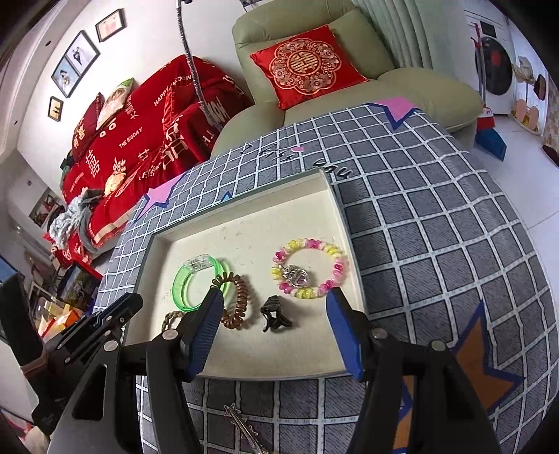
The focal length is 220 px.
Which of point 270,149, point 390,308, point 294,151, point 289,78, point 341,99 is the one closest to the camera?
point 390,308

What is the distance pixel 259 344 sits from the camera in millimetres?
183

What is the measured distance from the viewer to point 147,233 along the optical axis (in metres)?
0.412

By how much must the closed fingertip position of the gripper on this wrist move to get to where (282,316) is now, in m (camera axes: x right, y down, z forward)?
(0.007, 0.032, 0.054)

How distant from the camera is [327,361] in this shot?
0.151 meters

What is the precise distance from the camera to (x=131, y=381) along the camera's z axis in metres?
0.059

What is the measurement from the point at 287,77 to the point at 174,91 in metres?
0.545

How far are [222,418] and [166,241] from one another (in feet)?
0.933

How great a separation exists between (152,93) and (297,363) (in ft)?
5.654

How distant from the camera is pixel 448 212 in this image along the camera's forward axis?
174 millimetres

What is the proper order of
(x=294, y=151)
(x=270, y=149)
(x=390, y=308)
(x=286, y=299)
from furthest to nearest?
(x=270, y=149)
(x=294, y=151)
(x=286, y=299)
(x=390, y=308)

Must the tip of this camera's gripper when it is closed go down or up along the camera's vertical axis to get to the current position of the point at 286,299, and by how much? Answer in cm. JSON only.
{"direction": "down", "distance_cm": 2.1}

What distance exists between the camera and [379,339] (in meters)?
0.072

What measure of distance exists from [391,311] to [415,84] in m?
0.781

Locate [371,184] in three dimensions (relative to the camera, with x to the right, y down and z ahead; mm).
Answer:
(119, -67, 237)

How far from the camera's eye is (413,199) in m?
0.203

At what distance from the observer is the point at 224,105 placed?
1.033 metres

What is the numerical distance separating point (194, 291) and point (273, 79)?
924mm

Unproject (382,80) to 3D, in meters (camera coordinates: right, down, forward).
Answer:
(0.454, -0.660, 0.630)

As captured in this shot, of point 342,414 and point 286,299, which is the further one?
point 286,299

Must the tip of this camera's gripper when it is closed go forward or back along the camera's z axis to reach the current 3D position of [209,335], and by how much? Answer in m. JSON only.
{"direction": "back", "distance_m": 0.036}

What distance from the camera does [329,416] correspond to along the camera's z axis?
0.123 meters

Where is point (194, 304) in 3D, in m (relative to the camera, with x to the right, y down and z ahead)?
(-0.097, 0.080, 0.241)

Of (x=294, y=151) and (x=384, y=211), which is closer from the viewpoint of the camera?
(x=384, y=211)

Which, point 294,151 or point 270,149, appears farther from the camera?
point 270,149

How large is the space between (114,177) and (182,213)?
159.0cm

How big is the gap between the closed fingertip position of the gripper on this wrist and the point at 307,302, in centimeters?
7.0
